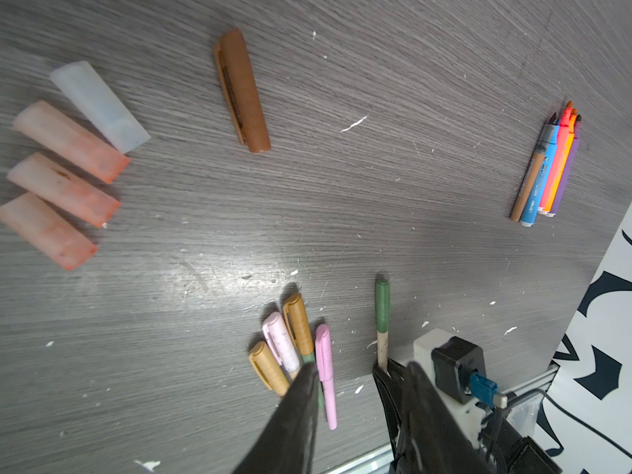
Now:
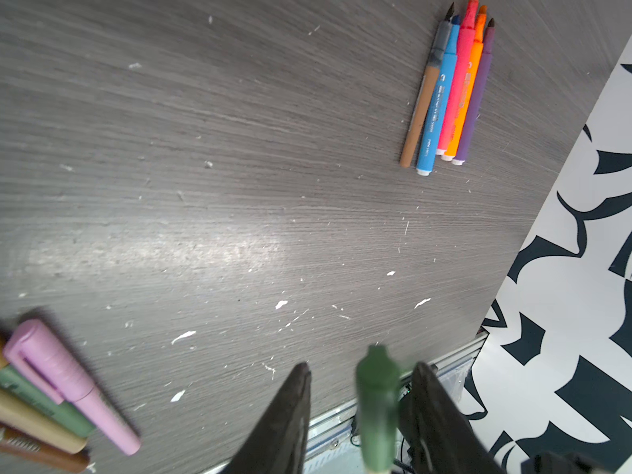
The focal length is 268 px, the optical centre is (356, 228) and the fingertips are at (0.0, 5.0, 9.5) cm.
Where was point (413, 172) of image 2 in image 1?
[518, 224]
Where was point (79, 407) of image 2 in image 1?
[324, 386]
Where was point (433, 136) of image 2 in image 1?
[536, 199]
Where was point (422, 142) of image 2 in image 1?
[528, 203]
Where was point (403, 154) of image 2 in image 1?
[513, 211]
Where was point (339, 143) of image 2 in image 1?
[477, 208]
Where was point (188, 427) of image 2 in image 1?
[357, 416]
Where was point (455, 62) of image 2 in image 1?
[555, 149]
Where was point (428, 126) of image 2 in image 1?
[533, 192]
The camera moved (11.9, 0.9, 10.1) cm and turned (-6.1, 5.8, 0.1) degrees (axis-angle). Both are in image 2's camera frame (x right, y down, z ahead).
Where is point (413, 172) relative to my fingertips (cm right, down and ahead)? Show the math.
Same point in image 1: (518, 224)
Lens distortion: small
Corrected for the turn = (518, 224) rotated by (6.1, -5.8, -0.1) degrees = (484, 196)
Disparity in x = 484 - 413 = 71 px
Pixels from centre = 484 - 356 = 128 px
Depth = (focal length * move right - pixels from centre * move ahead) / disparity = (268 * 11.9 - 128 * 10.1) / 71 = (3189.2 - 1292.8) / 71 = 1896.4 / 71 = 26.7 cm
Right of the camera: about 5.8 cm
Down from the camera: about -5.2 cm
From the fingertips = (right, down, depth) - fingertips = (5.8, -5.2, 26.7) - (0.0, 5.0, 9.5) = (5.8, -10.2, 17.2) cm
Would the fingertips close on that exact spot? no
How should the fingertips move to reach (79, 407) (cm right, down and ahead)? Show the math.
Same point in image 1: (324, 386)
Lens distortion: small
Corrected for the turn = (324, 386) rotated by (6.1, -5.8, -0.1) degrees = (299, 352)
Disparity in x = 299 - 79 = 220 px
Pixels from centre = 299 - 356 = -57 px
Depth = (focal length * move right - pixels from centre * move ahead) / disparity = (268 * 11.9 - (-57) * 10.1) / 220 = (3189.2 - (-575.7)) / 220 = 3764.9 / 220 = 17.1 cm
Right of the camera: about -17.7 cm
Down from the camera: about 10.7 cm
From the fingertips = (right, down, depth) - fingertips = (-17.7, 10.7, 17.1) - (0.0, 5.0, 9.5) = (-17.7, 5.7, 7.6) cm
Would the fingertips close on that exact spot? no
